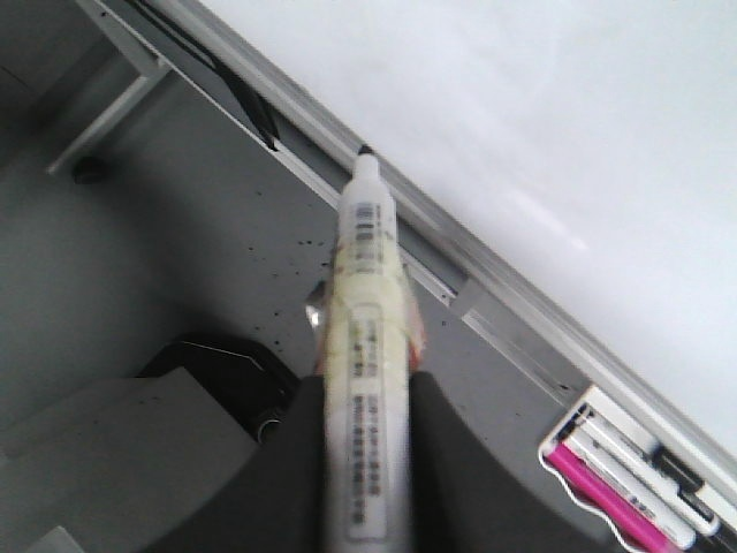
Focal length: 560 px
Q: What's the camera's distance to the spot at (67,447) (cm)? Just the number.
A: 62.6
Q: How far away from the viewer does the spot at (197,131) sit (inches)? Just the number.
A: 47.3
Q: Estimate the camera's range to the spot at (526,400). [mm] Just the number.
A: 1058
